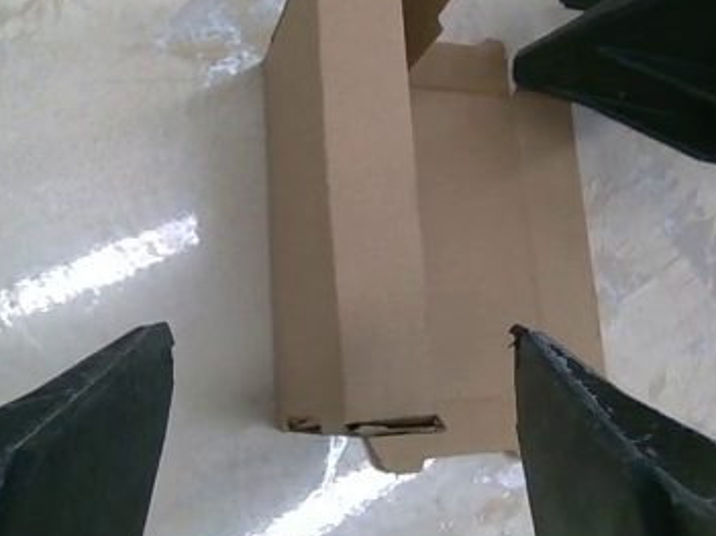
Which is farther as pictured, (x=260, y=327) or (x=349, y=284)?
(x=260, y=327)

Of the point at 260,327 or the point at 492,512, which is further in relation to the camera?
the point at 492,512

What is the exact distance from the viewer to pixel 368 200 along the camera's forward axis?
0.20 meters

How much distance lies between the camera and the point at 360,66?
0.671 ft

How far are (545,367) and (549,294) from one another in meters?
0.20

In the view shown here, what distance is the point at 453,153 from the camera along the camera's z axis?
0.31 metres

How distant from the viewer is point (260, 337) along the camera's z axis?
268 mm

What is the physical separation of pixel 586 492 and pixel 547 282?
224 millimetres

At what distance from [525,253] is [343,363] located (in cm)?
14.4

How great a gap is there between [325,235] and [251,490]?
10.0cm

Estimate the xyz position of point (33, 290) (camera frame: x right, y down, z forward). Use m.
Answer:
(-0.098, 0.006, 0.245)

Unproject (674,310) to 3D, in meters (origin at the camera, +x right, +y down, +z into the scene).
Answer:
(0.136, 0.018, 0.339)

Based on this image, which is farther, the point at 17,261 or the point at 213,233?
the point at 213,233

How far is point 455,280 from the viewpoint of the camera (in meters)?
0.30

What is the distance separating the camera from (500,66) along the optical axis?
0.33m

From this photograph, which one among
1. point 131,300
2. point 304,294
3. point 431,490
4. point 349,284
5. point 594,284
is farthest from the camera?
point 594,284

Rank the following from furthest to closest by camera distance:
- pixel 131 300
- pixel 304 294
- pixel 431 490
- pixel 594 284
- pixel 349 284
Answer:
pixel 594 284 > pixel 431 490 > pixel 131 300 > pixel 304 294 > pixel 349 284

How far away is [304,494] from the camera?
265 millimetres

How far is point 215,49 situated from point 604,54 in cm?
13.5

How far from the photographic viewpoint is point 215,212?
27.0 cm

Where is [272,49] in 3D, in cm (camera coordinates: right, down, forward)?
(-2.9, -7.4, 26.7)

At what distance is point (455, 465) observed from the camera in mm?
287

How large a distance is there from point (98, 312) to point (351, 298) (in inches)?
3.81
